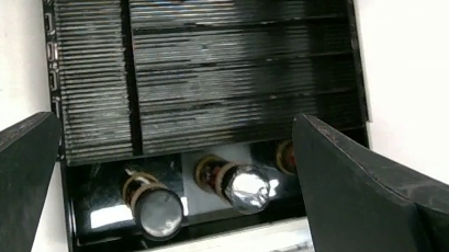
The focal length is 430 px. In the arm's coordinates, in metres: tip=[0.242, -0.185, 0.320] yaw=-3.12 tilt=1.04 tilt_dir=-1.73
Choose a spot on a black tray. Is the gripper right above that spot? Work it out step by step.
Black tray: at (189, 47)
Spot straight below the gripper: (100, 126)
Gap right in the image ≈ 0.092 m
Gap up in the image ≈ 0.086 m
Image right, in the arm's axes = (cos(yaw), sin(yaw)) = (cos(-3.12), sin(-3.12)) = (-1.000, -0.022)
Image up, in the arm's axes = (-sin(yaw), cos(yaw)) = (0.022, -1.000)
Move = gap right × image right + gap up × image up = 0.092 × (-1.000, -0.022) + 0.086 × (0.022, -1.000) = (-0.090, -0.088) m
Target = tip + move = (0.242, -0.185) + (-0.090, -0.088) = (0.152, -0.273) m
Distance to move = √((-0.090)² + (-0.088)²) = 0.126 m
Lined up (within 0.02 m)? 0.126 ≥ 0.02, so no
